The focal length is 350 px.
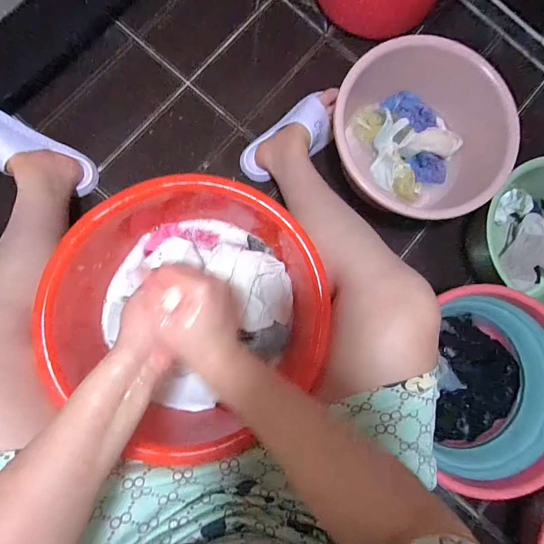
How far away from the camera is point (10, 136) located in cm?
61.7

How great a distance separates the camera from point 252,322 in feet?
1.833

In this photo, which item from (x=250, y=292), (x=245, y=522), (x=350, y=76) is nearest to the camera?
(x=245, y=522)

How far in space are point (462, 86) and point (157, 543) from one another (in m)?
0.916

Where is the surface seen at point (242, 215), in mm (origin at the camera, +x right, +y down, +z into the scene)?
(-49, -93, 567)

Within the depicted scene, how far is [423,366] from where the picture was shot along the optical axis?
40.6 centimetres

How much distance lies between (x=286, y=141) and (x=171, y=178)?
13.03 inches

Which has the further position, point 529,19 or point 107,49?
point 529,19

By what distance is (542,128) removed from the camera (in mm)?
926

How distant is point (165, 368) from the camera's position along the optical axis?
33.2cm

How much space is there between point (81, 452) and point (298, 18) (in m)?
0.918

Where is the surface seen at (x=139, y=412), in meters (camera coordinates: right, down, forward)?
(-0.120, 0.127, 0.313)

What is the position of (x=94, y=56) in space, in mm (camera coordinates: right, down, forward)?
(-371, -450, 723)

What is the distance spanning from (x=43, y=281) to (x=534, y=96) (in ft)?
3.675

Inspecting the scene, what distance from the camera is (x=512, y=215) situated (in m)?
0.757

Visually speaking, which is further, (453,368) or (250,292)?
(453,368)

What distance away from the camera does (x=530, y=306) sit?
25.46 inches

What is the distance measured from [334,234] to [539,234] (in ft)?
1.698

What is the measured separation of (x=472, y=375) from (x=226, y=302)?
62.1cm

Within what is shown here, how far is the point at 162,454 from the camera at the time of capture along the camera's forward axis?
417 millimetres

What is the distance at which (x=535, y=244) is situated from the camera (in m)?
0.738

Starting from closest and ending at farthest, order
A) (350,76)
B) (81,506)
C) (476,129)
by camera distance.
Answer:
(81,506) → (350,76) → (476,129)

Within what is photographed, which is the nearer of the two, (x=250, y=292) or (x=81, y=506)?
(x=81, y=506)
